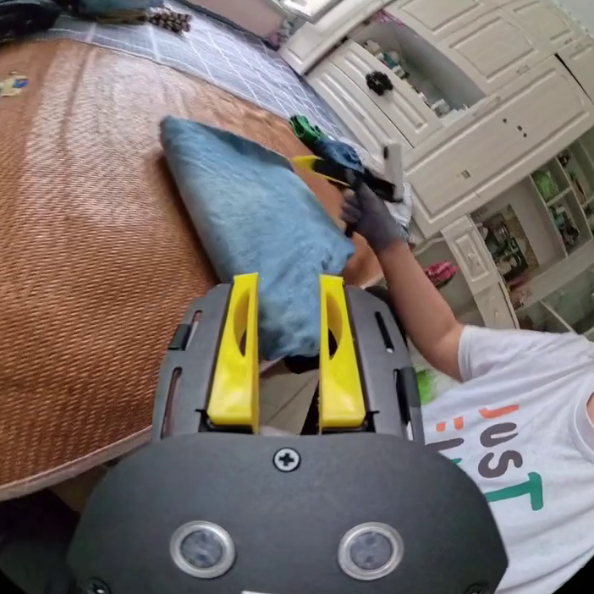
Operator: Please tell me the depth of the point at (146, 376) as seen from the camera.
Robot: Around 17.5 centimeters.
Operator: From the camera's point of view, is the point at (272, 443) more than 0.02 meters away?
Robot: Yes
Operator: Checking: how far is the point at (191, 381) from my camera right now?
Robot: 7.0 centimeters or so.
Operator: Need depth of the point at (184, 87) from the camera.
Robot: I'd estimate 37.2 centimeters.
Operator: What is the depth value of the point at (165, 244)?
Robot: Roughly 22.6 centimeters.
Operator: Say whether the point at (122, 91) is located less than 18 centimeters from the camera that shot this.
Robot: No
